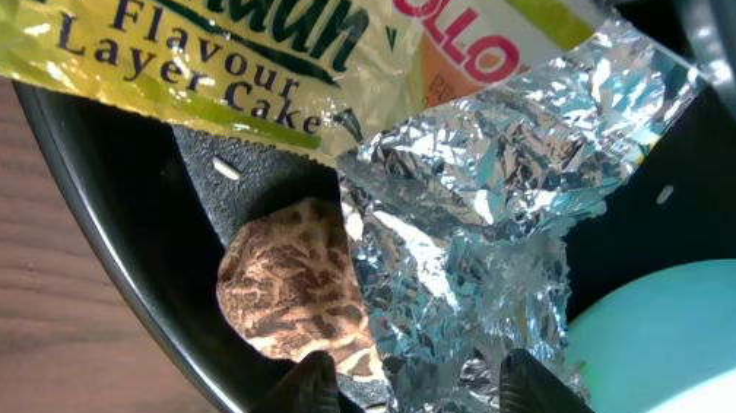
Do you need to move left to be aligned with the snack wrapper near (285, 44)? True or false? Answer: true
